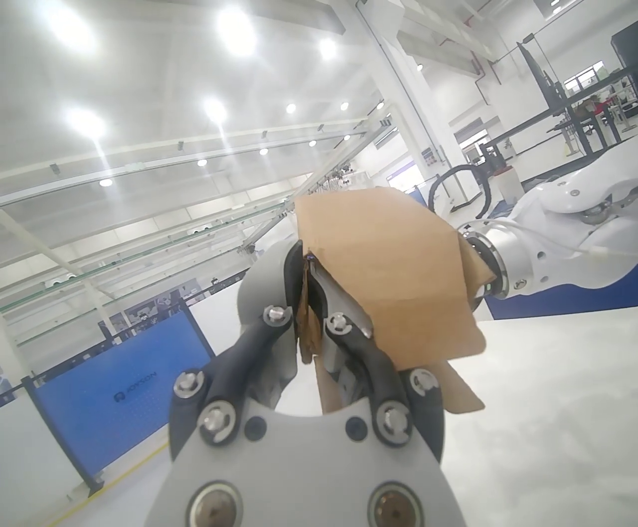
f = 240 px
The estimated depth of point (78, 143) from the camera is 142.9 inches.
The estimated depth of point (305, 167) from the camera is 283.2 inches.
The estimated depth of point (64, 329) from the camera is 159.8 inches.
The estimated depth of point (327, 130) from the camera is 237.0 inches.
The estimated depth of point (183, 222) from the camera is 234.6 inches.
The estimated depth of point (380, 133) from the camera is 253.9 inches.
